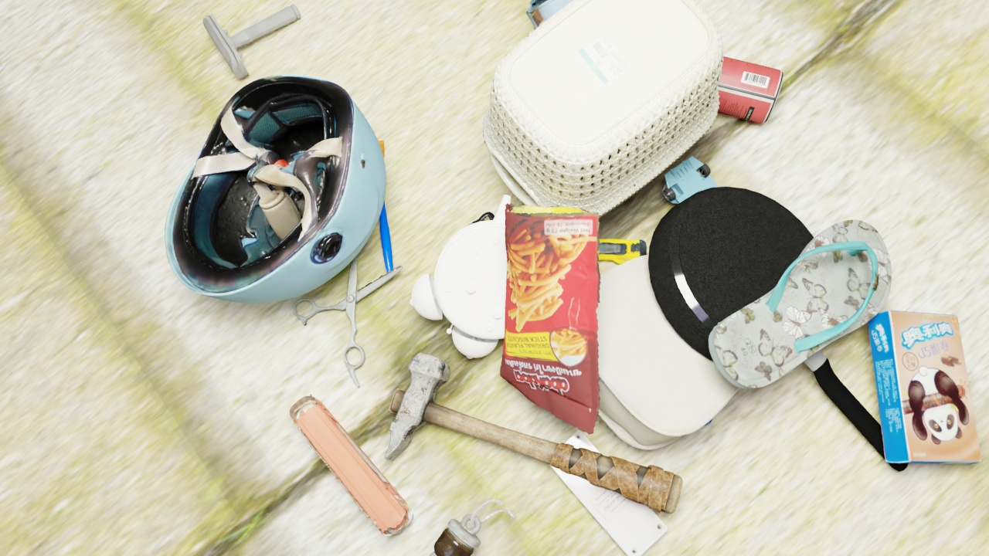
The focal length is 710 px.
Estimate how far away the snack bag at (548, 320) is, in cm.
69.5
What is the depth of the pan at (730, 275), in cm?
73.4
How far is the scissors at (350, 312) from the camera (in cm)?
82.9
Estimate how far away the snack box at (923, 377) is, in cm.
72.1
